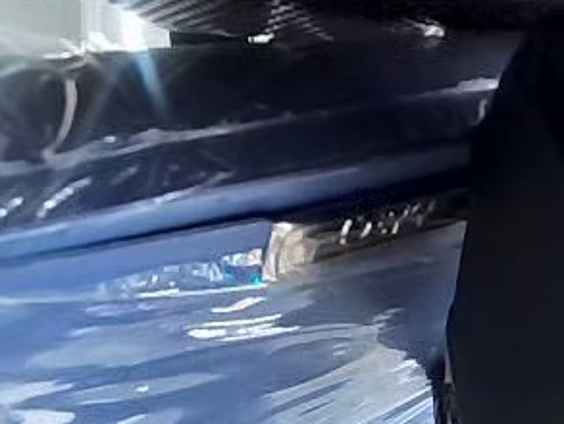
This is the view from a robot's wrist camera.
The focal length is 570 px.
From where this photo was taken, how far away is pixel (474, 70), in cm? 7.2 cm.
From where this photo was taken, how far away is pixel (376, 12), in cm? 6.3 cm.
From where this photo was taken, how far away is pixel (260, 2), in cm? 6.2 cm.
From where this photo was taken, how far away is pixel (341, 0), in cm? 6.0 cm.
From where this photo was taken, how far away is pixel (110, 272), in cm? 6.6 cm.
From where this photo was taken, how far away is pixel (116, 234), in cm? 6.4 cm.
